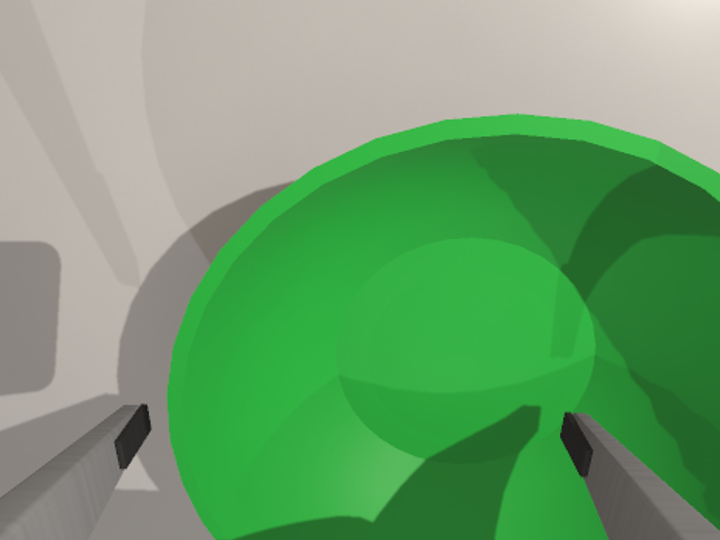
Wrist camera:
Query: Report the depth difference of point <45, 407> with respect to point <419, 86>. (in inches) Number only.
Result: 1.5
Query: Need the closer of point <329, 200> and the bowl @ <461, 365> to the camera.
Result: point <329, 200>
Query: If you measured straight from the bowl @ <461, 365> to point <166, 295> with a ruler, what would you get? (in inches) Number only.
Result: 3.2
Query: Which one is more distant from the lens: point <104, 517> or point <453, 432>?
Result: point <104, 517>
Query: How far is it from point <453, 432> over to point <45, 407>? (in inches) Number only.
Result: 4.7
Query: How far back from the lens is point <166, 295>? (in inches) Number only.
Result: 5.4
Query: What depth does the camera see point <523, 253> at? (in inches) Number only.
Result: 4.8
